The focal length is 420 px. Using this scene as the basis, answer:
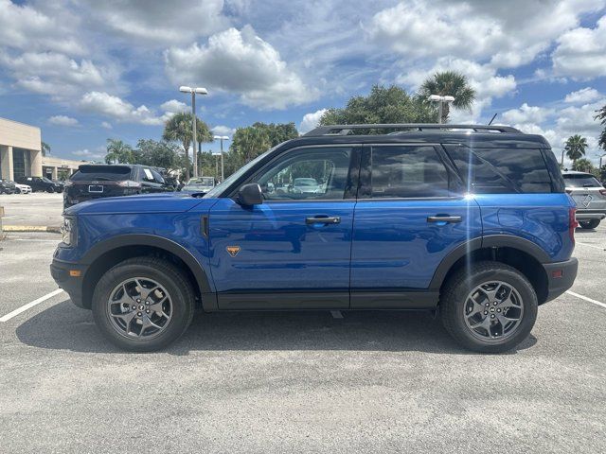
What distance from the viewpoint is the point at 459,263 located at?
3678 millimetres

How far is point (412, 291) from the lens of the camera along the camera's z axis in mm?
3611

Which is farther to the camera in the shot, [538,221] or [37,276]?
[37,276]

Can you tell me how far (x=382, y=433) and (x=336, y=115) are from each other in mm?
30764

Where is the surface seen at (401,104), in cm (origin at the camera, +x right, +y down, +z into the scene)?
(637, -797, 2722)

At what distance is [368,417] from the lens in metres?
2.69

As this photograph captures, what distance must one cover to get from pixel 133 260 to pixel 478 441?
291 centimetres

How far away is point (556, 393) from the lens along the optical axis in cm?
299

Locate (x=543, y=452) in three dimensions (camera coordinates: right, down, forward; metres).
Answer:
(1.35, 1.27, 2.35)

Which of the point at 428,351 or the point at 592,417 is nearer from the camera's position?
the point at 592,417

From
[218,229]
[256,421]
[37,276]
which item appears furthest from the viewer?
[37,276]

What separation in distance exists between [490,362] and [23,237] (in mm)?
10652

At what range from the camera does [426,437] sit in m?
2.49

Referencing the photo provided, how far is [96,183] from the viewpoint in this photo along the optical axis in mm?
9016

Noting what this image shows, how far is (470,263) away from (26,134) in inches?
2619

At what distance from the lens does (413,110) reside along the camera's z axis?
88.2 ft

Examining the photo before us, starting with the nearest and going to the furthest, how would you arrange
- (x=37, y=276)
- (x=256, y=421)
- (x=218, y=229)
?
(x=256, y=421) → (x=218, y=229) → (x=37, y=276)

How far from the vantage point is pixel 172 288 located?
355 cm

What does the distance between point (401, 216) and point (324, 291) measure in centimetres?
91

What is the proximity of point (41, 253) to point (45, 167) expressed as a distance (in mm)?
81815

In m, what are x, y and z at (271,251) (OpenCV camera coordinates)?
(-0.26, 0.20, 3.49)

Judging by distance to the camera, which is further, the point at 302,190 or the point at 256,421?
the point at 302,190

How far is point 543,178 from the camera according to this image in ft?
12.0
